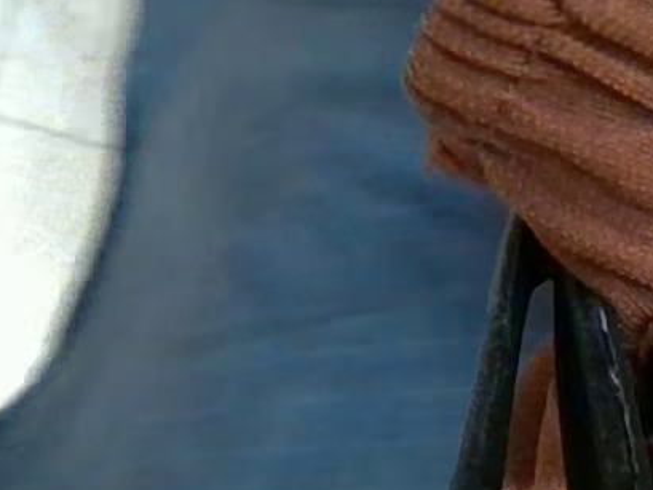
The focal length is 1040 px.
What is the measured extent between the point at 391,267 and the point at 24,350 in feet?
1.90

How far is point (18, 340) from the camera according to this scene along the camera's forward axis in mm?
709

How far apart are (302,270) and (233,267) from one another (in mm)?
16

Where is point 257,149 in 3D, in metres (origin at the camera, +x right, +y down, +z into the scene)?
(-0.011, -0.017, 0.195)

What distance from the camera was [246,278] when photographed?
187 millimetres

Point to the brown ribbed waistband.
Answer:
(633, 11)

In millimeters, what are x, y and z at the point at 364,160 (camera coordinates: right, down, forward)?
(7, -14, 177)

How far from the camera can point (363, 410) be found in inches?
6.66

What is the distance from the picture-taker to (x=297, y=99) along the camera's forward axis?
0.19 m

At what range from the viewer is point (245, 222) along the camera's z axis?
7.52 inches

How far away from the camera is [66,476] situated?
23.9 centimetres

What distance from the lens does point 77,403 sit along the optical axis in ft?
0.86

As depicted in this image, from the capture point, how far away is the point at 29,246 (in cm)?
70.0
